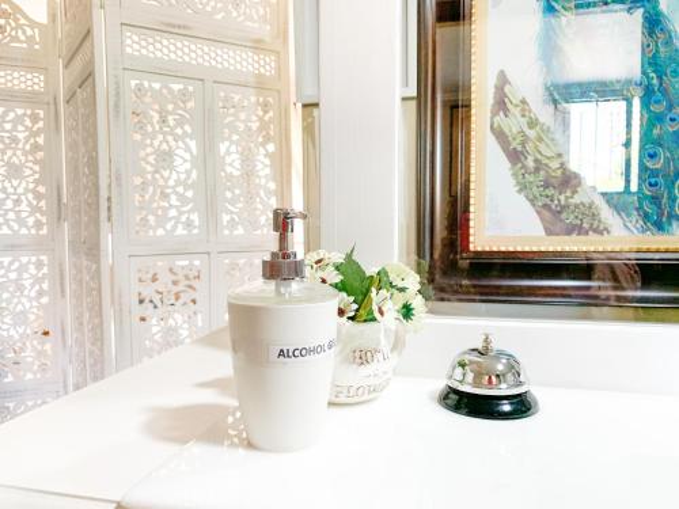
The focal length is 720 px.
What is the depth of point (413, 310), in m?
0.658
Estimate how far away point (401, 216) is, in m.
0.753
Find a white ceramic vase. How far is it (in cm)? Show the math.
Location: (364, 360)
Endpoints: (341, 402), (384, 325)
Size in pixels = √((384 − 341)² + (402 − 325)²) = 88 px
True size ≈ 7.7 cm
Depth = focal length × true size / size in pixels = 720 × 7.7 / 88 = 63.0 cm
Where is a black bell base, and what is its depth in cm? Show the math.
Location: (489, 405)
Endpoints: (439, 401), (538, 409)
Size in pixels = √((538 − 439)² + (409 − 401)²) = 99 px
True size ≈ 8.5 cm
Depth = focal length × true size / size in pixels = 720 × 8.5 / 99 = 61.8 cm
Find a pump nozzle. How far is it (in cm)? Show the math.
Location: (285, 247)
Endpoints: (281, 278), (288, 209)
Size in pixels = √((288 − 281)² + (278 − 209)²) = 69 px
True size ≈ 5.4 cm
Depth = focal length × true size / size in pixels = 720 × 5.4 / 69 = 56.3 cm
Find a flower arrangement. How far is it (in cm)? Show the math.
Location: (370, 289)
Endpoints: (304, 261), (425, 311)
Size in pixels = √((425 − 304)² + (311 − 261)²) = 131 px
True size ≈ 11.8 cm
Depth = focal length × true size / size in pixels = 720 × 11.8 / 131 = 64.9 cm
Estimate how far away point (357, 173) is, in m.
0.752
